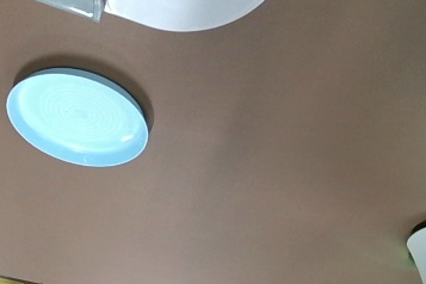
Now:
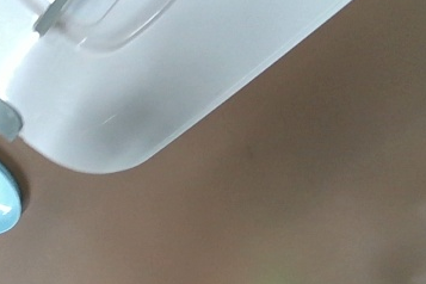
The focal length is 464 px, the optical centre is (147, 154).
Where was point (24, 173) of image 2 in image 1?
[139, 85]
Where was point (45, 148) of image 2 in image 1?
[141, 16]
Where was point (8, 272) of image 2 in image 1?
[157, 196]
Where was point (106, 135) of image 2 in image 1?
out of view
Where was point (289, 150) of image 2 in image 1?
out of view
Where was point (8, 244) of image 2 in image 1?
[147, 167]
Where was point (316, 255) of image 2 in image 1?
out of view
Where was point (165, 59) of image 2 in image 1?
out of view
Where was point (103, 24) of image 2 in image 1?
out of view
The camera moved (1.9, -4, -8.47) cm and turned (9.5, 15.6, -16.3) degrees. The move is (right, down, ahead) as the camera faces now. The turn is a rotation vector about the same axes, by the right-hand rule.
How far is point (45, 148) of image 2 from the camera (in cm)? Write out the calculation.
In image 1: (141, 16)
Lens distortion: small
With the camera's turn undone = (141, 16) rotated by (-9.5, -15.6, 16.3) degrees = (44, 79)
Parallax in y = 79 - 148 = -69 px
Pixels from centre = 79 - 154 = -75 px
Depth = (focal length * move down - pixels from centre * move ahead) / parallax = (464 * (-4) - (-75) * (-8.47)) / (-69) = (-1856 - 635.25) / (-69) = -2491.25 / (-69) = 36.1 cm
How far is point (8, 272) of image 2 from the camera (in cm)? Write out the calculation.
In image 1: (157, 196)
Lens distortion: small
With the camera's turn undone = (157, 196) rotated by (-9.5, -15.6, 16.3) degrees = (3, 260)
Parallax in y = 260 - 272 = -12 px
Pixels from centre = 260 - 154 = 106 px
Depth = (focal length * move down - pixels from centre * move ahead) / parallax = (464 * (-4) - 106 * (-8.47)) / (-12) = (-1856 - (-897.82)) / (-12) = -958.18 / (-12) = 79.8 cm
